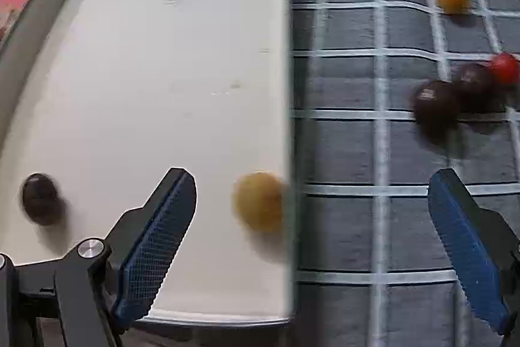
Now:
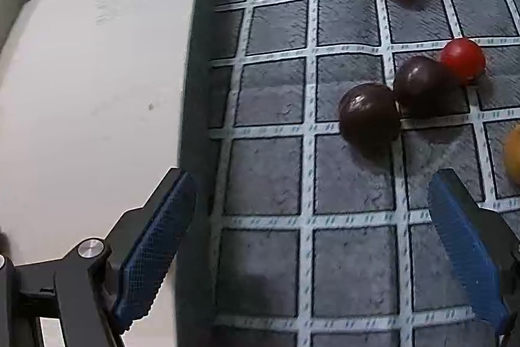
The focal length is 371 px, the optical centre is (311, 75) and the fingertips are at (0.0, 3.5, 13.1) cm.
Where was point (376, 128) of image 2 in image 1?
[440, 118]
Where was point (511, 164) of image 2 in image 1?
out of view
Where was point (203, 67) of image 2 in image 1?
[288, 56]
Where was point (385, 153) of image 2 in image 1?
[443, 138]
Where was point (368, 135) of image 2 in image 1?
[434, 123]
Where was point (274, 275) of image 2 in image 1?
[351, 235]
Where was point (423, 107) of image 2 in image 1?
[474, 104]
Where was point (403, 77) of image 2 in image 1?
[459, 80]
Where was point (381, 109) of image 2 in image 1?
[445, 103]
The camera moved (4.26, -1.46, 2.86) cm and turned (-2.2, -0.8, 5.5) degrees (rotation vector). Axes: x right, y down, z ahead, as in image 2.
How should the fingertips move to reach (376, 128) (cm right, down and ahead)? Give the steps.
In image 1: (440, 118)
Lens distortion: too large to triangulate
Depth by eye: about 14.7 cm
Right of the camera = (x - centre x) * depth / focal length = (376 - 311) * 14.7 / 371 = 2.6 cm
Down from the camera = (y - centre y) * depth / focal length = (128 - 75) * 14.7 / 371 = 2.1 cm
From the fingertips = (right, down, depth) - fingertips = (2.6, 2.1, 14.7) - (0.0, 3.5, 13.1) = (2.6, -1.4, 1.6) cm
Between the fingers? no
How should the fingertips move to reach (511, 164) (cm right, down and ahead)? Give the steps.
In image 1: out of view, so can't triangulate
Depth by eye: about 13.0 cm
Right of the camera: about 8.0 cm
Down from the camera: about 3.6 cm
From the fingertips = (right, down, depth) - fingertips = (8.0, 3.6, 13.0) - (0.0, 3.5, 13.1) = (8.0, 0.1, -0.1) cm
Between the fingers? no
